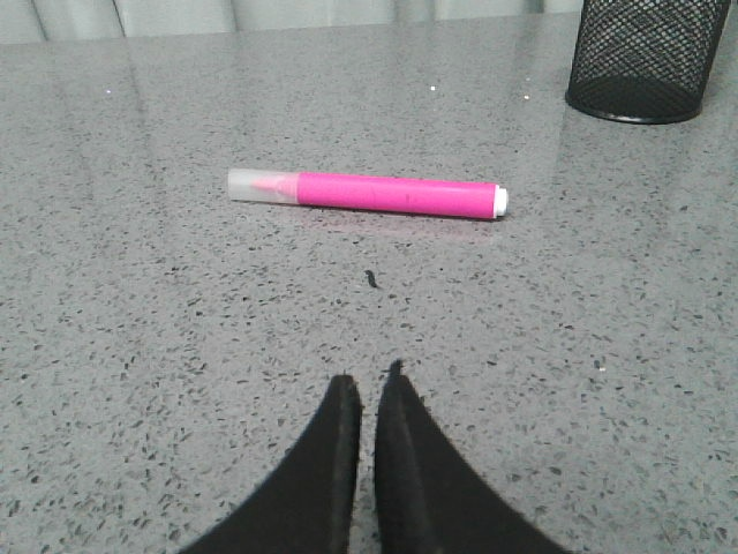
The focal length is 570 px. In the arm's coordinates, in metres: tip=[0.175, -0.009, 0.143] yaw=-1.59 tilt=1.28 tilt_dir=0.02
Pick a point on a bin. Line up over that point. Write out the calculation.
Bin: pixel (646, 58)
Spot straight below the gripper: (382, 527)
Gap right in the image ~ 0.161 m
Gap up in the image ~ 0.264 m
Image right, in the arm's axes = (cos(yaw), sin(yaw)) = (cos(-1.59), sin(-1.59)) = (-0.019, -1.000)
Image up, in the arm's axes = (-sin(yaw), cos(yaw)) = (1.000, -0.019)
Move = gap right * image right + gap up * image up = 0.161 * (-0.019, -1.000) + 0.264 * (1.000, -0.019) = (0.261, -0.166) m
Target = tip + move = (0.175, -0.009) + (0.261, -0.166) = (0.436, -0.175) m
Length of the move = sqrt(0.261**2 + (-0.166)**2) = 0.309 m
Already lined up (within 0.02 m)? 0.309 >= 0.02, so no
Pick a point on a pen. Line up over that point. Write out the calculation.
Pen: pixel (381, 193)
Spot straight below the gripper: (382, 527)
Gap right in the image ~ 0.003 m
Gap up in the image ~ 0.152 m
Image right, in the arm's axes = (cos(yaw), sin(yaw)) = (cos(-1.59), sin(-1.59)) = (-0.019, -1.000)
Image up, in the arm's axes = (-sin(yaw), cos(yaw)) = (1.000, -0.019)
Move = gap right * image right + gap up * image up = 0.003 * (-0.019, -1.000) + 0.152 * (1.000, -0.019) = (0.152, -0.006) m
Target = tip + move = (0.175, -0.009) + (0.152, -0.006) = (0.327, -0.015) m
Length of the move = sqrt(0.152**2 + (-0.006)**2) = 0.152 m
Already lined up (within 0.02 m)? 0.152 >= 0.02, so no
